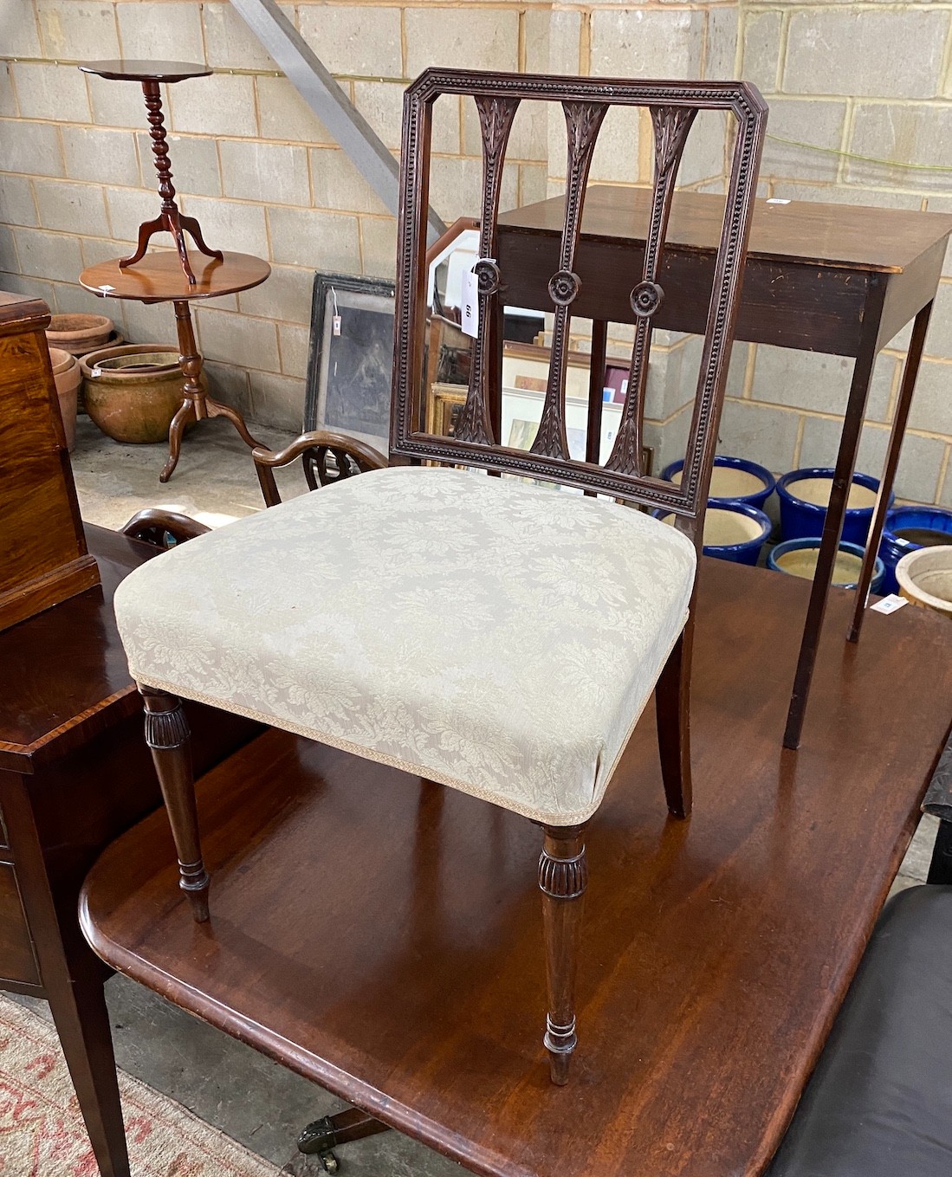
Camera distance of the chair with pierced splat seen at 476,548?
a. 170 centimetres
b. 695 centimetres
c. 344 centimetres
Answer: a. 170 centimetres
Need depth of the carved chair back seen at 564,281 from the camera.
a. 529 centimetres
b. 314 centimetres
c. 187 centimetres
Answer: c. 187 centimetres
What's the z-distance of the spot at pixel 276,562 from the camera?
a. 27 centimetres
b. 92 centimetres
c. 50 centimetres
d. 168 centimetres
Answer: d. 168 centimetres
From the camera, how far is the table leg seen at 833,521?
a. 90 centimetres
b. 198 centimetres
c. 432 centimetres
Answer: b. 198 centimetres
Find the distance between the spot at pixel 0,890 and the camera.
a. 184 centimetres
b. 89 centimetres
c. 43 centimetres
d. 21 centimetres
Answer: a. 184 centimetres
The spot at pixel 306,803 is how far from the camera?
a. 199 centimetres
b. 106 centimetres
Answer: a. 199 centimetres
